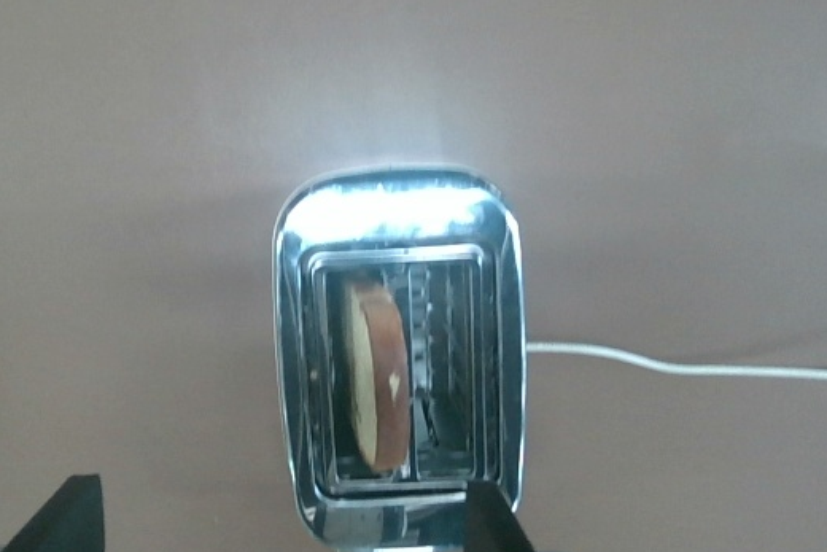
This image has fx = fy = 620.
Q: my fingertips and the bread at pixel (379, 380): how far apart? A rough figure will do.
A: 17 centimetres
